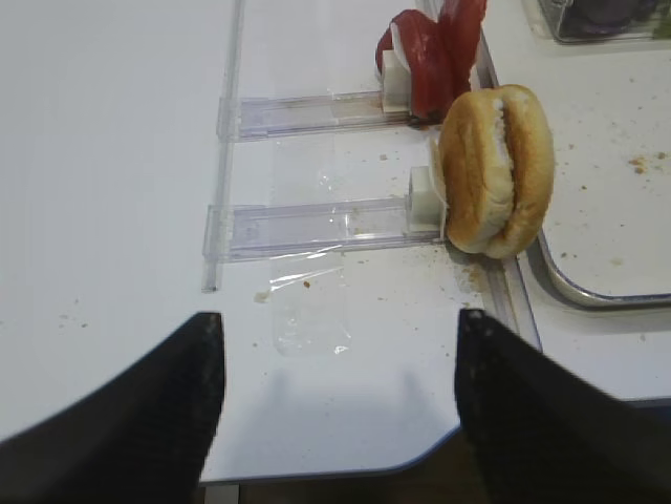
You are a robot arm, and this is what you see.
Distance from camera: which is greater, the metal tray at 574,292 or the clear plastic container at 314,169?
clear plastic container
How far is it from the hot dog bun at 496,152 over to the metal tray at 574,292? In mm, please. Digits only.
94
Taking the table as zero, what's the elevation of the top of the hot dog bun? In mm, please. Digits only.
93
